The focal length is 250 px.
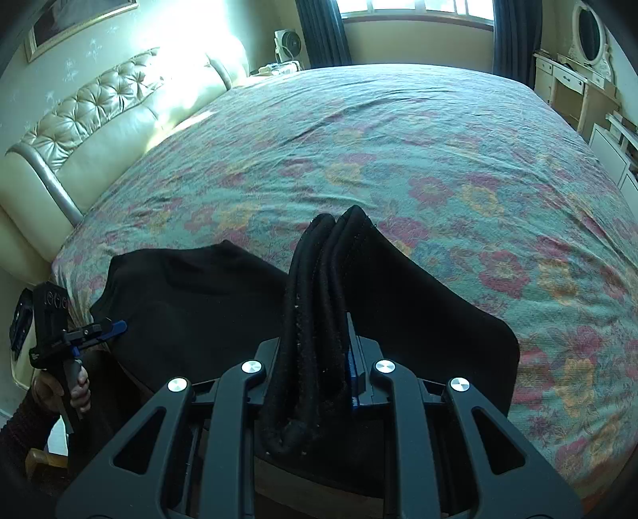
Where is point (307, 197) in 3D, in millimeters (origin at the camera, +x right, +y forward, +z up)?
(-23, 409, 101)

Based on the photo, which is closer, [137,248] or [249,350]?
[249,350]

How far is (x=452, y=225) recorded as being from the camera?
31.2 centimetres

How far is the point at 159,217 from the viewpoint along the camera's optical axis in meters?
0.500

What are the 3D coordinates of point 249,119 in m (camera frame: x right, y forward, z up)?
(-0.259, 0.771, 0.502)

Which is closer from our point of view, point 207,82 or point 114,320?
point 114,320

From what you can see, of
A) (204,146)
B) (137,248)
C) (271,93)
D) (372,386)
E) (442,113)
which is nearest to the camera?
(372,386)

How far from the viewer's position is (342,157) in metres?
0.470

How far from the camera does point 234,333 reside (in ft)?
0.886

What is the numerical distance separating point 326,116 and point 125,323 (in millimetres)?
682

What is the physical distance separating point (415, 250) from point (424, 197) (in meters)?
0.111

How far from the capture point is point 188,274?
0.331 metres

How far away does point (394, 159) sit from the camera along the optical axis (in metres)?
0.432

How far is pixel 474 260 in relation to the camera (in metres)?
0.271

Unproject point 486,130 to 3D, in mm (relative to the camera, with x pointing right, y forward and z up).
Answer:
(420, 461, 322)

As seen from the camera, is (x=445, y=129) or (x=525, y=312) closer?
(x=525, y=312)

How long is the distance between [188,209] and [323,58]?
2.982 m

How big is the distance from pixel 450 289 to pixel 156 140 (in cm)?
138.8

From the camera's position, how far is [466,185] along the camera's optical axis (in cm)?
35.4

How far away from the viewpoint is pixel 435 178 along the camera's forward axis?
37.9cm

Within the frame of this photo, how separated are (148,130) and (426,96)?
1.277 metres

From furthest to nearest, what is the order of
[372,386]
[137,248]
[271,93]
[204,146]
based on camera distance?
[271,93] → [204,146] → [137,248] → [372,386]

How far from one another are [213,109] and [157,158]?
18.03 inches
